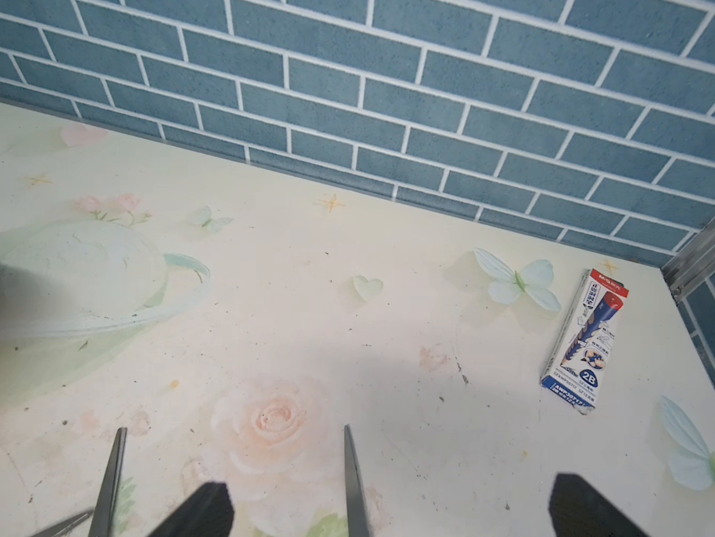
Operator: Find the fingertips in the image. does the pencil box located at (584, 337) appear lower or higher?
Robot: Higher.
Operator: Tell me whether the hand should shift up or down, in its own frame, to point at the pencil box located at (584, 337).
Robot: Down.
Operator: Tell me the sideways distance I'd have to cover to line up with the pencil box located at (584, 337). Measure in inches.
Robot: 9 in right.
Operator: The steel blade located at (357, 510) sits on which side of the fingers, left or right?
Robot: Left.
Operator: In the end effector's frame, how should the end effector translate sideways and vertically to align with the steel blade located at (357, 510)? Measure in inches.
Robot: 1 in left and 7 in down.
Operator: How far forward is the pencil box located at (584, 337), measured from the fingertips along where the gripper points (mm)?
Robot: 264 mm.
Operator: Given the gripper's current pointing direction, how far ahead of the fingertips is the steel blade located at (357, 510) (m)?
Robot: 0.11 m.
